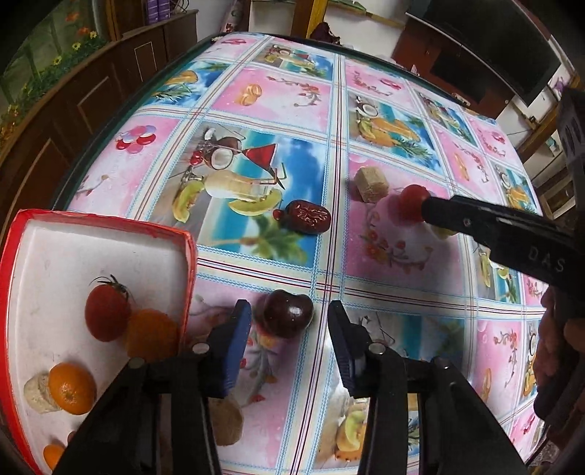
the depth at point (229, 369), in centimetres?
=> 6.8 cm.
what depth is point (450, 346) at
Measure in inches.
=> It's about 5.4 in away.
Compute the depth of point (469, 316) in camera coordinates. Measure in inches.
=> That's 5.8 in.
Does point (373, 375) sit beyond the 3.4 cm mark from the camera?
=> Yep
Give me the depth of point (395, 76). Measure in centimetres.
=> Close to 32.3 cm.
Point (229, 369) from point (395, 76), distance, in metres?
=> ~0.523 m
